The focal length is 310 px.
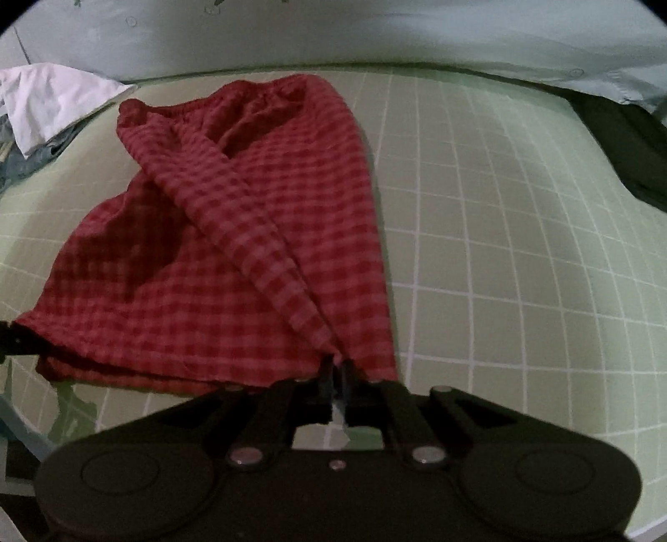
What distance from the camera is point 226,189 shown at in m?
0.195

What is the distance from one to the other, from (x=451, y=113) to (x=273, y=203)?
247mm

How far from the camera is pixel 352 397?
3.58 inches

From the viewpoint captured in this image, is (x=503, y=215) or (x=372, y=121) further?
(x=372, y=121)

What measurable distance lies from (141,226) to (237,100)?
199 mm

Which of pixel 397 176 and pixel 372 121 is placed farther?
pixel 372 121

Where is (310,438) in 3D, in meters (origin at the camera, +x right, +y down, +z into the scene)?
(-0.015, 0.072, 0.137)

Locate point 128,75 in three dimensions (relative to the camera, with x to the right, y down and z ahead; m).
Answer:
(-0.466, -0.466, 0.431)

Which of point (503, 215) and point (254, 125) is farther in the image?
point (254, 125)

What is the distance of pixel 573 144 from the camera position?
0.976 feet

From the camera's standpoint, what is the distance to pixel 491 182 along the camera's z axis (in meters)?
0.244

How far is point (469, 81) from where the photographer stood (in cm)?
37.3

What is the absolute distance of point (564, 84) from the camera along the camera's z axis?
33.2 centimetres

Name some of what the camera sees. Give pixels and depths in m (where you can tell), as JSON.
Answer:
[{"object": "pale wall", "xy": [375, 33], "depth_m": 0.335}, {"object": "dark garment", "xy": [625, 146]}, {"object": "green grid mat", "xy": [500, 259], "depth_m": 0.202}]

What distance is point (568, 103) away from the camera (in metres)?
0.379

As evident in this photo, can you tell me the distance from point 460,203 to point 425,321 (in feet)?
0.365

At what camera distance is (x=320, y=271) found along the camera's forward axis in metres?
0.190

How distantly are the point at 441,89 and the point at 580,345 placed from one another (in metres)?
0.364
